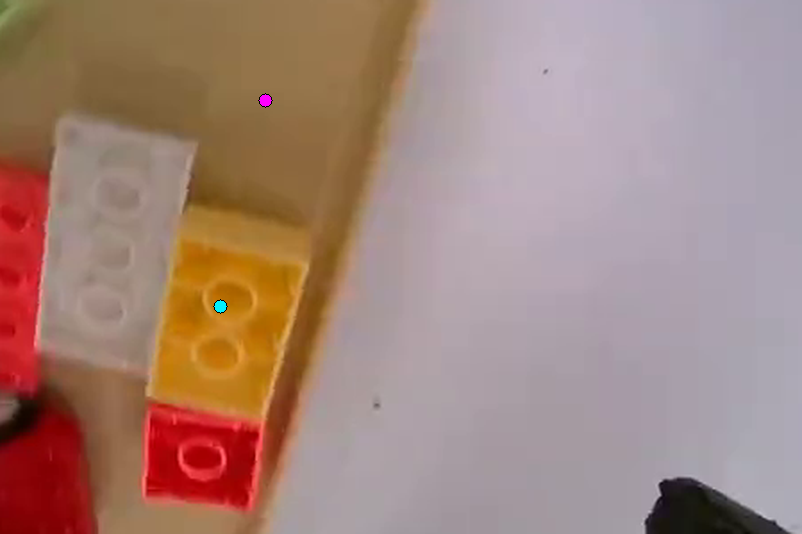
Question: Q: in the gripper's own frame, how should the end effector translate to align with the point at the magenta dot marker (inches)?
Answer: left 0.5 in, up 1.4 in

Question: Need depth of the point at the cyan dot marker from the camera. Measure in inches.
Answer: 6.3 in

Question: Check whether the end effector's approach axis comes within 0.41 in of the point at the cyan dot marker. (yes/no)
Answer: no

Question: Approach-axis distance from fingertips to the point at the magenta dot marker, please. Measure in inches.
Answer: 3.6 in

